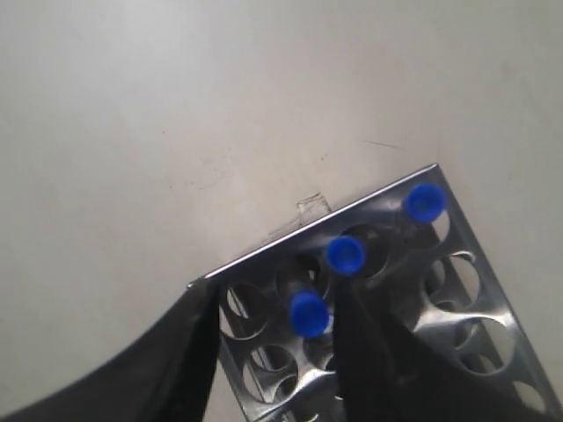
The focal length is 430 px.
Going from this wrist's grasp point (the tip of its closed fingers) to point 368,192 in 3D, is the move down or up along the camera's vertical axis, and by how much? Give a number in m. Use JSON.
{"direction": "up", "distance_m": 0.033}

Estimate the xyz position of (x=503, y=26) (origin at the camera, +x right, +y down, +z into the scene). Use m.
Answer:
(0.134, -0.100, 0.263)

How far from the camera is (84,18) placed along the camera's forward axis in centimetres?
26.8

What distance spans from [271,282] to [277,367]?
0.03 m

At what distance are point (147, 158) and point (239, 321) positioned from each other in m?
0.13

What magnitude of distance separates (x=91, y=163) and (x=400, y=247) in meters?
0.19

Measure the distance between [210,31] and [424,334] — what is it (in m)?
0.21

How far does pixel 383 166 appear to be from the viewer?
0.26 m

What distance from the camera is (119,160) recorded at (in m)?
0.26

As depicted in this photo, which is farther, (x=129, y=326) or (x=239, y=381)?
(x=129, y=326)

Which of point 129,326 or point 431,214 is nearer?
point 431,214

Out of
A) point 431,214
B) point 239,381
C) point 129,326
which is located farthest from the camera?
point 129,326

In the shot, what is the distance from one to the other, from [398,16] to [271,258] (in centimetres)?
18.1

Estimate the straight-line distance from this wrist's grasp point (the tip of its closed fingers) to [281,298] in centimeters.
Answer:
4.7

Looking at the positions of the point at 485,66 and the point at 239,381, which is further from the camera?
the point at 485,66

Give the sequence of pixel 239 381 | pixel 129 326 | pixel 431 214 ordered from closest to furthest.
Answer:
pixel 431 214
pixel 239 381
pixel 129 326

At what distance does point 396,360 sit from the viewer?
0.255ft

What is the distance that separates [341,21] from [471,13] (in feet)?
0.26

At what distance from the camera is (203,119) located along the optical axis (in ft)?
0.86

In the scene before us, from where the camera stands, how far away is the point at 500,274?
252 millimetres

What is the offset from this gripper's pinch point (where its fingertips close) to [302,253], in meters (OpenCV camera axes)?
(0.009, -0.008, 0.048)

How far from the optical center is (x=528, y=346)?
164 mm

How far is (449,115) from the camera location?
0.26 m

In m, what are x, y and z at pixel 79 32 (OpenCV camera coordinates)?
(-0.122, -0.098, 0.267)

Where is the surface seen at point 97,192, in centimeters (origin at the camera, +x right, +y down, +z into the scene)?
(-10.8, 0.0, 25.8)

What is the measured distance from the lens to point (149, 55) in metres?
0.27

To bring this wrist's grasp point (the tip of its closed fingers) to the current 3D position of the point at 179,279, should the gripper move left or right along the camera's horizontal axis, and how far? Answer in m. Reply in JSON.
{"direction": "left", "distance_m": 0.058}
